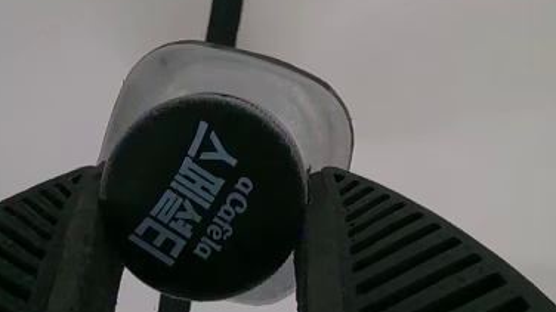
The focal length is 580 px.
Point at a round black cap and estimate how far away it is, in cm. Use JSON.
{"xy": [201, 190], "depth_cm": 10.7}
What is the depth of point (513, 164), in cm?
35.2
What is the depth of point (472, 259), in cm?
8.7
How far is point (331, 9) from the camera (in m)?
0.356
